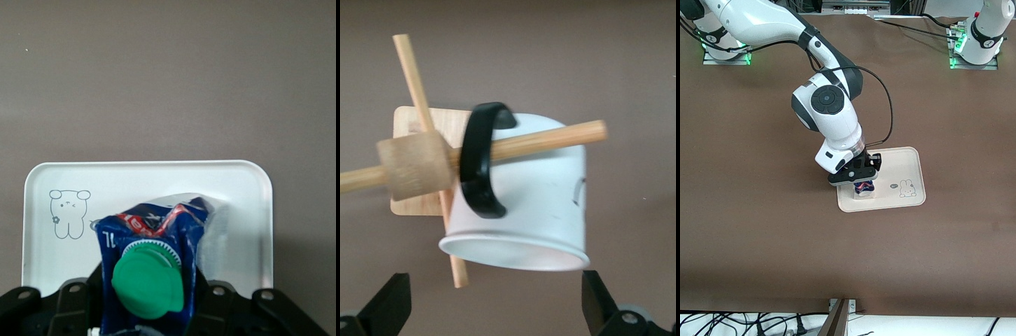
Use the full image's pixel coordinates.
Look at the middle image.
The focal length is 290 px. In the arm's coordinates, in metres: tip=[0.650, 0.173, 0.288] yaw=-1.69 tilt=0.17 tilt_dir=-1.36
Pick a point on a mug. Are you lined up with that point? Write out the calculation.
Mug: pixel (529, 203)
Spot straight below the gripper: (492, 255)
Gap right in the image ≈ 0.017 m
Gap up in the image ≈ 0.043 m
Image right, in the arm's axes = (cos(yaw), sin(yaw)) = (cos(-1.69), sin(-1.69)) = (-0.119, -0.993)
Image up, in the arm's axes = (-sin(yaw), cos(yaw)) = (0.993, -0.119)
Move = gap right × image right + gap up × image up = 0.017 × (-0.119, -0.993) + 0.043 × (0.993, -0.119) = (0.041, -0.022) m
Goal = tip + move = (0.650, 0.173) + (0.041, -0.022) = (0.691, 0.151) m
Length of the move = √(0.041² + (-0.022)²) = 0.047 m
Lined up (within 0.02 m)? 0.047 ≥ 0.02, so no
